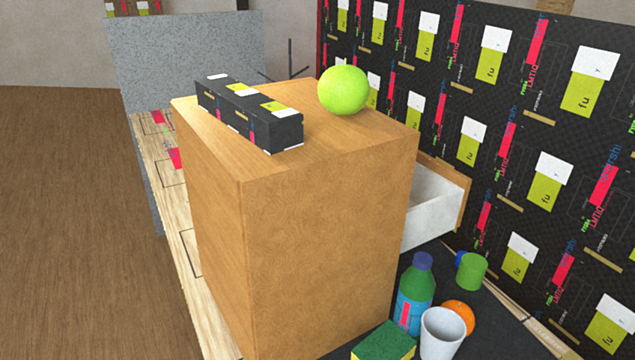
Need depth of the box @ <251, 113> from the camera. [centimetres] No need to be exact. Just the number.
46

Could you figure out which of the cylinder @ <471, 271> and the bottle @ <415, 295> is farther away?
cylinder

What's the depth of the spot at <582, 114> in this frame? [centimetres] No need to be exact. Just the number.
86

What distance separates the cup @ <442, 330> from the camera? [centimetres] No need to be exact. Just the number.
66

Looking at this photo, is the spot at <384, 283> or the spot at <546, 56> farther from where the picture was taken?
spot at <546, 56>

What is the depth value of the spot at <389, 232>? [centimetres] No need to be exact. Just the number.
59

